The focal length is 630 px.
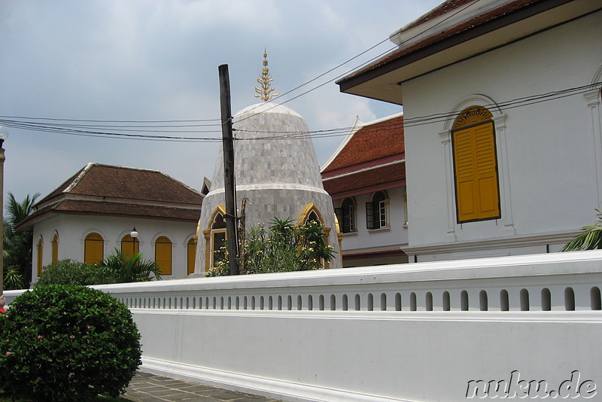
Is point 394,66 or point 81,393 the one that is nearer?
point 81,393

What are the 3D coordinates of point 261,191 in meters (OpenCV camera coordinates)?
(-1.17, -0.28, 18.77)

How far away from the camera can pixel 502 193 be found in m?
11.2

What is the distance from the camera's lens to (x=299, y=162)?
65.2 feet

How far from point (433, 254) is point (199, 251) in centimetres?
968

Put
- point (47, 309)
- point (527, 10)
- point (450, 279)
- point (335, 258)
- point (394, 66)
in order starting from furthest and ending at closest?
point (335, 258), point (394, 66), point (527, 10), point (47, 309), point (450, 279)

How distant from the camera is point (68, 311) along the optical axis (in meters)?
6.79

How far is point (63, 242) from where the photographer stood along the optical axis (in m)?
28.9

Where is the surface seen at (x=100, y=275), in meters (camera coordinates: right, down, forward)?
(-5.39, 2.01, 16.98)

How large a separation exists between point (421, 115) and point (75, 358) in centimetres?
852

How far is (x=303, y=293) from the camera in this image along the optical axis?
24.4 ft

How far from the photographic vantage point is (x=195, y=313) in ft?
30.7

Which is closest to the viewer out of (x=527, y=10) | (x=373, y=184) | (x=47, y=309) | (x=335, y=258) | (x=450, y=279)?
(x=450, y=279)

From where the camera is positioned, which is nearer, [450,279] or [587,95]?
[450,279]

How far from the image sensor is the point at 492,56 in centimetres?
1145

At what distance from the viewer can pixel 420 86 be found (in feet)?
42.1

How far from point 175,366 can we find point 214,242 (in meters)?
10.2

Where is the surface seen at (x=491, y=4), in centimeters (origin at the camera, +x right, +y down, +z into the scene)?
(373, -384, 1239)

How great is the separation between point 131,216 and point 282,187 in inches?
551

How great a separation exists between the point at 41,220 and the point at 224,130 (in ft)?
69.1

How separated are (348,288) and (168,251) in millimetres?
26773

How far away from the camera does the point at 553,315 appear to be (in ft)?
16.3

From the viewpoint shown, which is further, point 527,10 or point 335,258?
point 335,258
